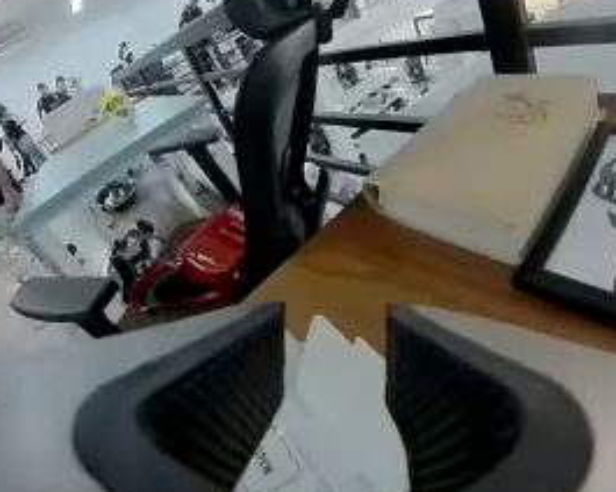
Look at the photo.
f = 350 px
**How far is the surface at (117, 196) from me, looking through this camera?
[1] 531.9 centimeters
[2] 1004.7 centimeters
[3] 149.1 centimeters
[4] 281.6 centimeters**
4

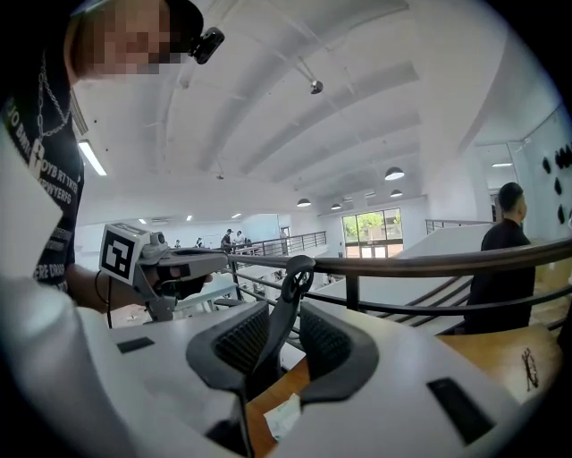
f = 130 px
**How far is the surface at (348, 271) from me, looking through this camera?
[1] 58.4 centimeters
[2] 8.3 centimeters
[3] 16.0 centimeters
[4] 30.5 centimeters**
1

